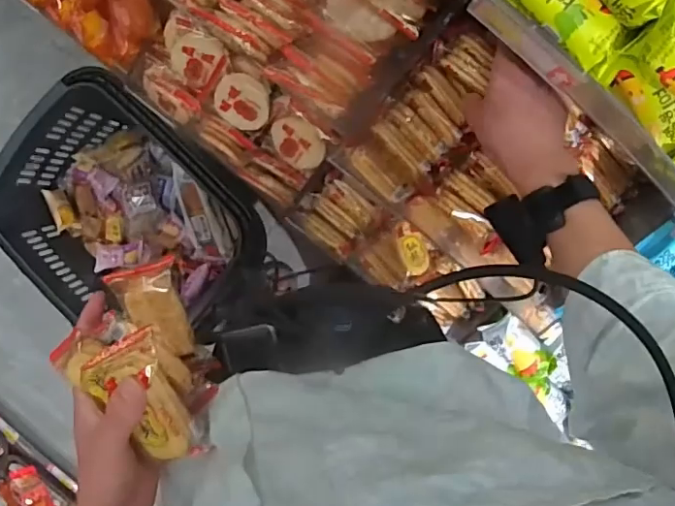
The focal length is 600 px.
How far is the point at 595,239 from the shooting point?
1.420 feet

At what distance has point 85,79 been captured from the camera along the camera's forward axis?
0.980m

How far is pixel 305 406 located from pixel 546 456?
0.560 ft

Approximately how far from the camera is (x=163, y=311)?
411 mm

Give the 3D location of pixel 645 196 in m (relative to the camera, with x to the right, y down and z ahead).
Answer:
(0.371, -0.072, 0.651)

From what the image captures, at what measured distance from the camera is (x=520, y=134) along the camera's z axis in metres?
0.479

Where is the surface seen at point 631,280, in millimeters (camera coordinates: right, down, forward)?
(210, 18, 389)

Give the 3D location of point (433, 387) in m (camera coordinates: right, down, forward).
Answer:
(0.069, 0.096, 0.416)

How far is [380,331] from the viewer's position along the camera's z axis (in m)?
0.504

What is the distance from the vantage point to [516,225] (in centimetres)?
49.7

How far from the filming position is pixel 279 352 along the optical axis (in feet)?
1.653

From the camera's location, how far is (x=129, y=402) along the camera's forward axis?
35.5 cm

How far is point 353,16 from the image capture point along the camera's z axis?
1.837 feet
